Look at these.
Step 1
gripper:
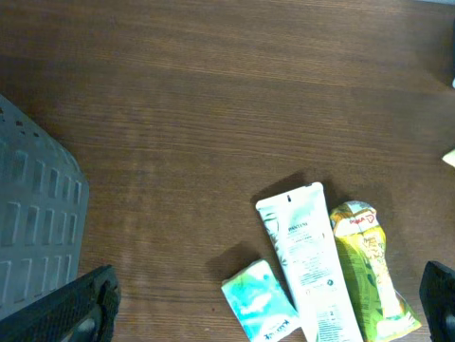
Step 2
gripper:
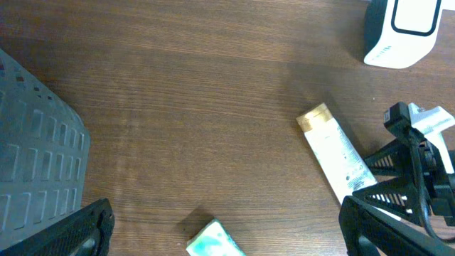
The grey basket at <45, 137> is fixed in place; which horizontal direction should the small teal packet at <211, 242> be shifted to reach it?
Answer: left
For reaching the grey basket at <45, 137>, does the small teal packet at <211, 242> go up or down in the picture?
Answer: up
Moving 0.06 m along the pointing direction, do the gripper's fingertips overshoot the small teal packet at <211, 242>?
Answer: nope
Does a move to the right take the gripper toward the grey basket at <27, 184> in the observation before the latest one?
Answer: nope
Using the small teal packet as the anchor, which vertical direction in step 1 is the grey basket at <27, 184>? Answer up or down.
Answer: up
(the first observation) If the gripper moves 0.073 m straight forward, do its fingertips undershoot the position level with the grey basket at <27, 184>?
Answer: yep
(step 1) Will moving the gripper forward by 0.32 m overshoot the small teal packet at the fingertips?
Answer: yep
